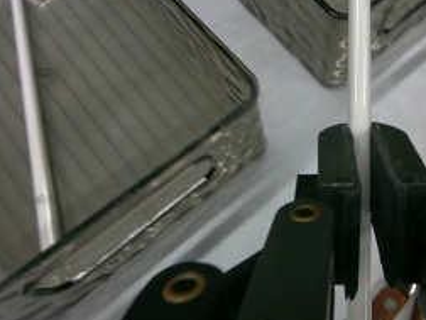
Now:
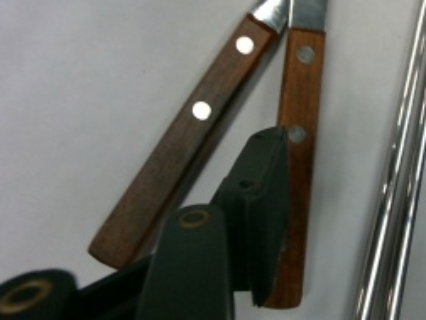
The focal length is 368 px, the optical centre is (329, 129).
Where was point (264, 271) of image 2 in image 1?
on the gripper
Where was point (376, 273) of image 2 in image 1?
out of view
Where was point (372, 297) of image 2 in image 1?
out of view
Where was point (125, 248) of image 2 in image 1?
out of view
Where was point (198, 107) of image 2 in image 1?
out of view
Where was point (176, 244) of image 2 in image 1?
on the gripper
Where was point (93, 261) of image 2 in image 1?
out of view
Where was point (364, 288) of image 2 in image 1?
out of view
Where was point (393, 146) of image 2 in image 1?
out of view
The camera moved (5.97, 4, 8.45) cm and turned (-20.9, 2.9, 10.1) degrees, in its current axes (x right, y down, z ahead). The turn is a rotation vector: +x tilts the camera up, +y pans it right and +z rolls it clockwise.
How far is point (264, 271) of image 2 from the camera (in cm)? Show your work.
In image 1: it moves with the camera, so can't triangulate
Depth by eye ≈ 7.3 cm
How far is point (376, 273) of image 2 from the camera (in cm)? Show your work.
In image 1: out of view, so can't triangulate
Depth by eye ≈ 13.8 cm
